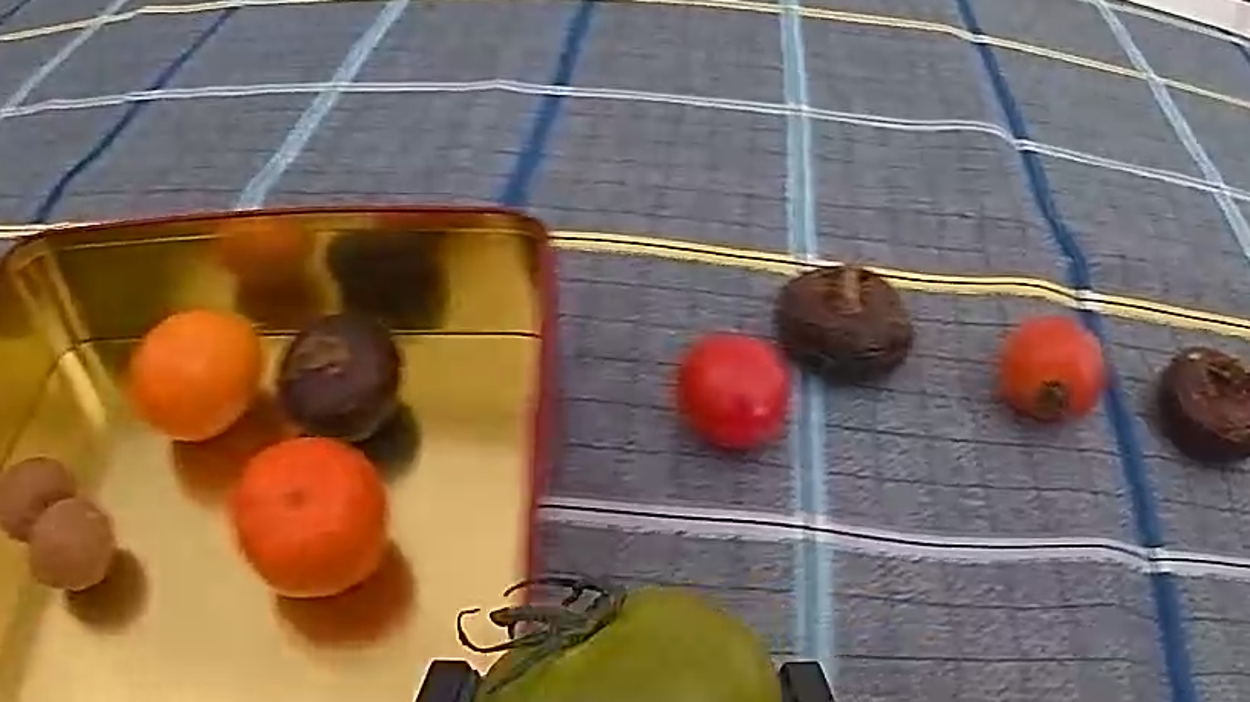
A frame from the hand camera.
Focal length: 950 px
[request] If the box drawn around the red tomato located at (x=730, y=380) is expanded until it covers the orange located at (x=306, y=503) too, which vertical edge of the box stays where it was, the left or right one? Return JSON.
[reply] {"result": "right"}
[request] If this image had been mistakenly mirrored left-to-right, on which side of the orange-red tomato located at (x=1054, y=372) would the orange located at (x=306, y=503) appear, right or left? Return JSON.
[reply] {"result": "right"}
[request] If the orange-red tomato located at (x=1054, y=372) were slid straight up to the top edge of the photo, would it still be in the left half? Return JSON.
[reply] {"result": "no"}
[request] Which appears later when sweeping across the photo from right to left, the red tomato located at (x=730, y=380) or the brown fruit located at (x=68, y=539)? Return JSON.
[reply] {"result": "the brown fruit"}
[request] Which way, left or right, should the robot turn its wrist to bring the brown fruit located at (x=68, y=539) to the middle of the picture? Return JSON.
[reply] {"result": "left"}
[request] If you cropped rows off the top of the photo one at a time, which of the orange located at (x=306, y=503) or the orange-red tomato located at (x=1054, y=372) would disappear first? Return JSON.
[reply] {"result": "the orange-red tomato"}
